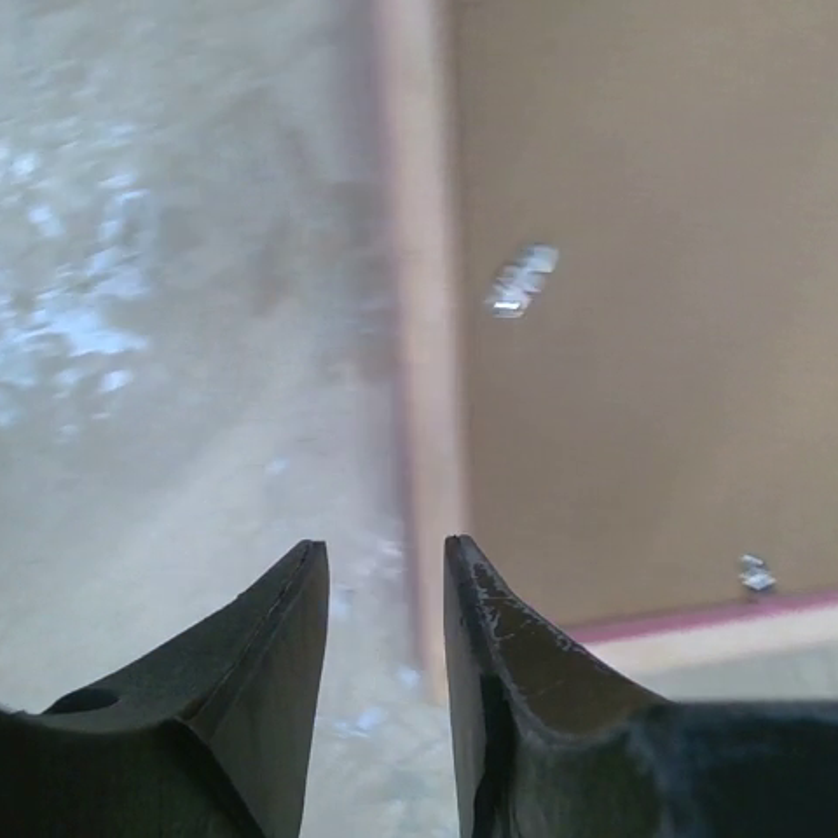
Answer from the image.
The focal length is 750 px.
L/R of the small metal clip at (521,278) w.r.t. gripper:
Right.
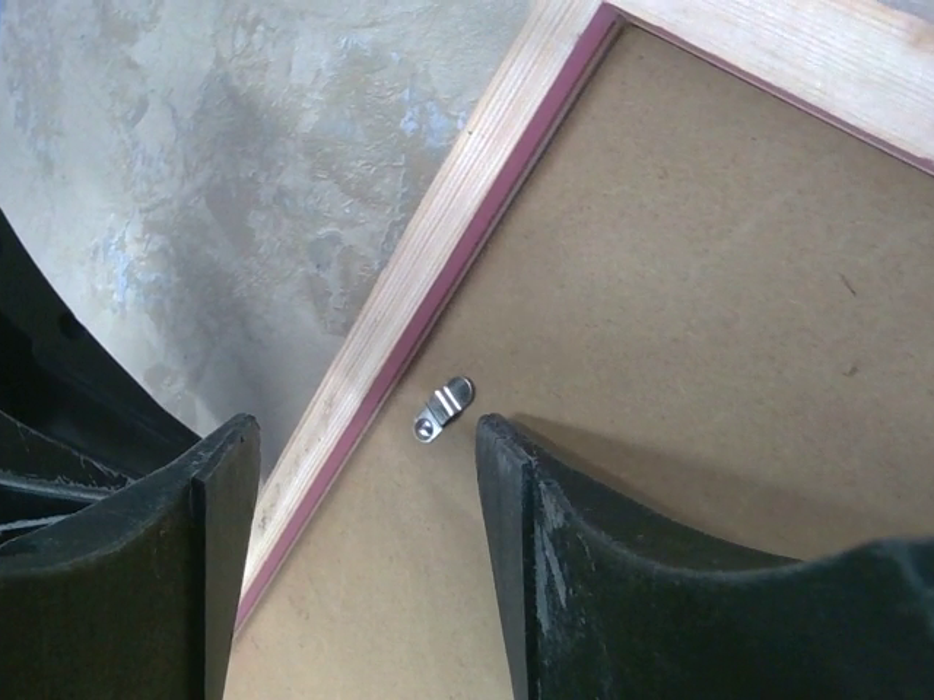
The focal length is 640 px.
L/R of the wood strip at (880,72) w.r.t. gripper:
Right.
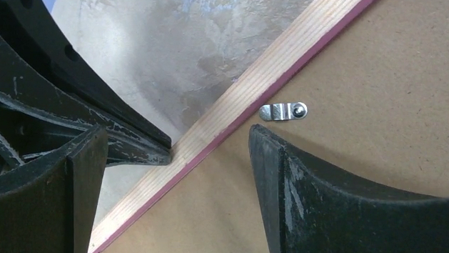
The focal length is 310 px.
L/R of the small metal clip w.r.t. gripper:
Right.
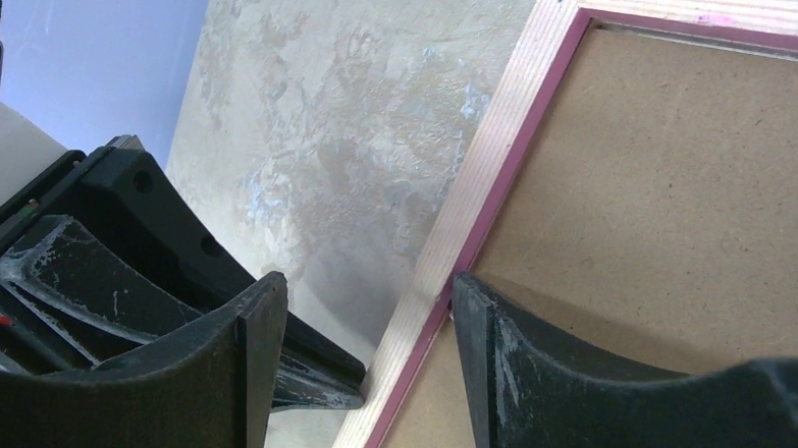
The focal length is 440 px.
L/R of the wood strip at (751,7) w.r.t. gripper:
Right.
